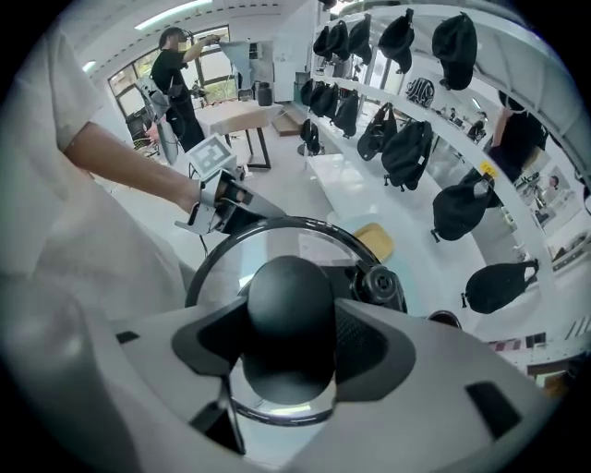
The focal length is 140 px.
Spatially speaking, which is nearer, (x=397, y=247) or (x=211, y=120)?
(x=397, y=247)

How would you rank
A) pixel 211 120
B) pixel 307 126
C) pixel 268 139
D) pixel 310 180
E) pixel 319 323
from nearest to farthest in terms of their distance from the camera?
pixel 319 323, pixel 211 120, pixel 307 126, pixel 310 180, pixel 268 139

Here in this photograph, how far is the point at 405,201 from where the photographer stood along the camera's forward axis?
0.565m

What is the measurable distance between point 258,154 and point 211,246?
137.8cm

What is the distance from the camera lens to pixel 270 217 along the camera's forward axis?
9.02 inches

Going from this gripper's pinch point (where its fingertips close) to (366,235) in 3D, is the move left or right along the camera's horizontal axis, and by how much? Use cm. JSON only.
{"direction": "right", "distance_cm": 25.1}

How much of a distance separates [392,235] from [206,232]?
580 millimetres

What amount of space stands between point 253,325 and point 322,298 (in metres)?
0.056

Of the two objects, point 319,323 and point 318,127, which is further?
point 318,127

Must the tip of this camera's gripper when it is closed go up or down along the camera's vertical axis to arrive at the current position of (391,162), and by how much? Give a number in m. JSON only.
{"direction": "up", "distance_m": 0.322}

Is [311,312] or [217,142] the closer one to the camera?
[311,312]

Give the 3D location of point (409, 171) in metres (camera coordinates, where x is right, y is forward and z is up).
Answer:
(0.409, 0.386, 0.216)

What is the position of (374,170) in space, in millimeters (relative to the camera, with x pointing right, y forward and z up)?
(439, 662, 338)

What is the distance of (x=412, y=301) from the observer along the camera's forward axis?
0.332 meters

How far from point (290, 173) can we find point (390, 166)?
136.4cm

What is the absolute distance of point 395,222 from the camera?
503 mm

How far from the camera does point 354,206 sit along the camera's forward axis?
3.725 ft

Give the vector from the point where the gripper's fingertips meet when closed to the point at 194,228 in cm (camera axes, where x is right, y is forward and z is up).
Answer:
(-15.5, 9.3, 5.9)

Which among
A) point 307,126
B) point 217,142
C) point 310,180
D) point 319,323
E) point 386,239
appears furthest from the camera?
point 310,180

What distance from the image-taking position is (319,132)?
109.2 cm

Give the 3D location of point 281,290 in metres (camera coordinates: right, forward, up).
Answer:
(-0.009, 0.097, -0.043)

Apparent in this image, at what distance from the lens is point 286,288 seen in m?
0.097

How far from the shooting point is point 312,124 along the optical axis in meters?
1.086

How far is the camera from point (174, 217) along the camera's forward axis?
4.358 feet

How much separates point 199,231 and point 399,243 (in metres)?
0.601

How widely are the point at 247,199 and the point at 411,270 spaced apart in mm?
543

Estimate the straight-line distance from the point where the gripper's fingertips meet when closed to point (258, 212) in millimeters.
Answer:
152
